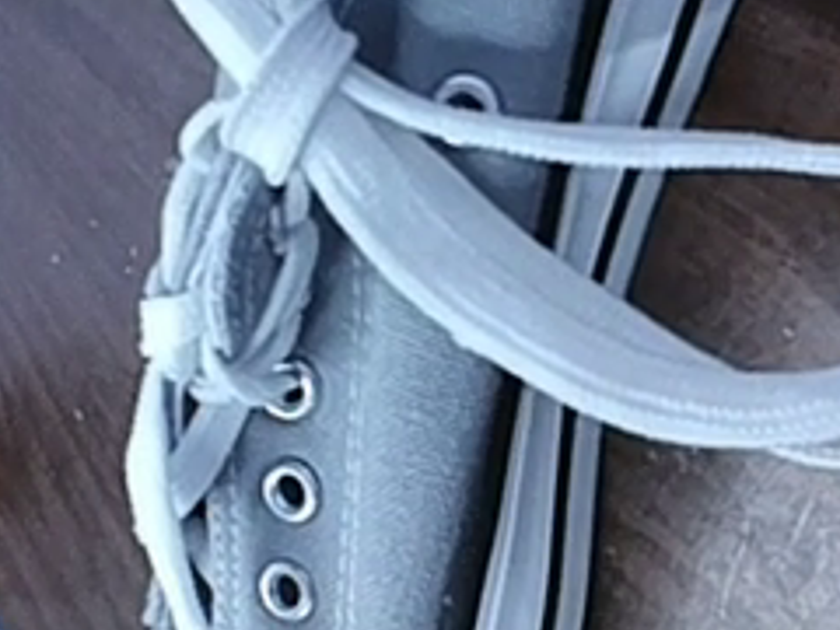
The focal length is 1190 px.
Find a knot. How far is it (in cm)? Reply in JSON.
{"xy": [302, 68], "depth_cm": 12.8}
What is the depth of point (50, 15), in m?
0.345
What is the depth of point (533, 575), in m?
0.167
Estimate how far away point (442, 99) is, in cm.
13.8
